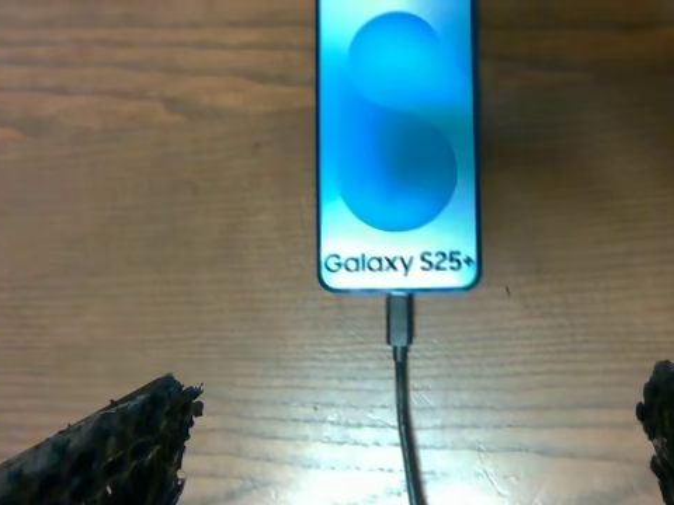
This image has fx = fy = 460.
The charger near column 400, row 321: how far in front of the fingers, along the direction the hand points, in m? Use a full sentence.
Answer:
Projected onto the approach axis, the distance from the fingertips to the charger near column 400, row 321 comes to 0.106 m.
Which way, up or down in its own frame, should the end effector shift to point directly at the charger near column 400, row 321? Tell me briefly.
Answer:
Move down.
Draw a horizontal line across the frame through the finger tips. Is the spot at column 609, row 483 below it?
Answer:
Yes.
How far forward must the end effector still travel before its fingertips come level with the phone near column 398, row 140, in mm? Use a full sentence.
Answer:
The axial distance from the jaws to the phone near column 398, row 140 is 139 mm.
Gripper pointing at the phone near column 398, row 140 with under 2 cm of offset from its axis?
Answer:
no
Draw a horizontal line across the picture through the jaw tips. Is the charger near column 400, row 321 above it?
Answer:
Yes.
